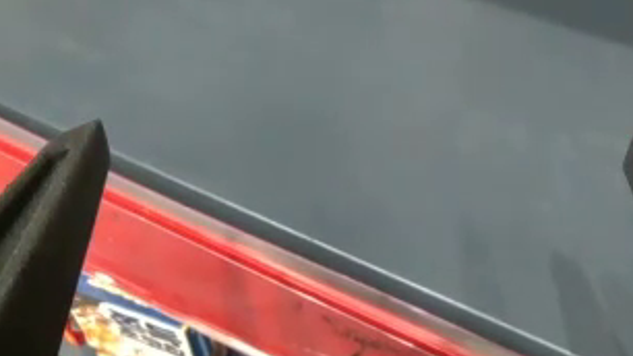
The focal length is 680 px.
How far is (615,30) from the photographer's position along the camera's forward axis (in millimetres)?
306

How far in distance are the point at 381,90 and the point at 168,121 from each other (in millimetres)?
87

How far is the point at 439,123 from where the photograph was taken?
0.893 ft

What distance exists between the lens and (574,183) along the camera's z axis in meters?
0.26

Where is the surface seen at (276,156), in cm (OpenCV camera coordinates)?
(-1.5, -0.9, 26.0)

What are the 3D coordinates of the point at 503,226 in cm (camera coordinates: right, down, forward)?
(6.8, 1.7, 24.7)

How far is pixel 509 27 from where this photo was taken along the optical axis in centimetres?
30.4

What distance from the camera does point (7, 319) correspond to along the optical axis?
0.265ft

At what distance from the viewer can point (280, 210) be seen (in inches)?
9.72

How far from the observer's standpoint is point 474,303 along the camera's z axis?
0.23 m

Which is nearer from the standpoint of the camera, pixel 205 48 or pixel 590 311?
pixel 590 311

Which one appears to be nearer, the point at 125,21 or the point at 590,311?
the point at 590,311

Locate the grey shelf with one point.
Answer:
(348,65)

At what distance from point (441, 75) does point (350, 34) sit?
44 millimetres

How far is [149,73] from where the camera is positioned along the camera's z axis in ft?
0.92

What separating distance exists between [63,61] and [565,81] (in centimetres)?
21.2

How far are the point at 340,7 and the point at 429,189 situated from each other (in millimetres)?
101
